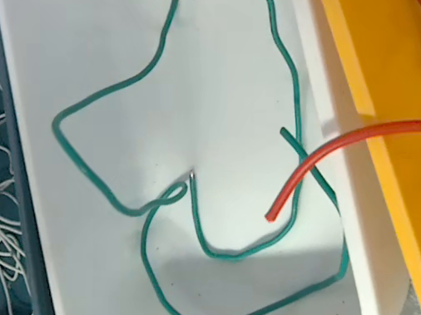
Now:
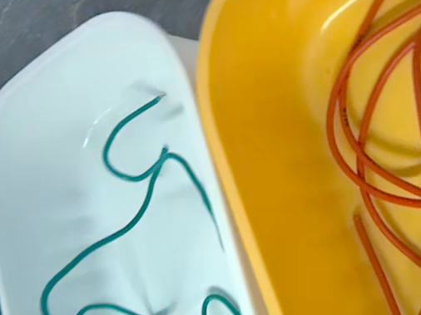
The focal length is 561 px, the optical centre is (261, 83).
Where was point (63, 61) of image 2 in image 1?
out of view
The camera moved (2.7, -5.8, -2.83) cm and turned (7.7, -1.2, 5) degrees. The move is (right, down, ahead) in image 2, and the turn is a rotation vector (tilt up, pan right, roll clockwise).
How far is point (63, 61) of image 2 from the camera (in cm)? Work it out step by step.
Same point in image 1: out of view, so can't triangulate
Estimated depth ≈ 27.3 cm
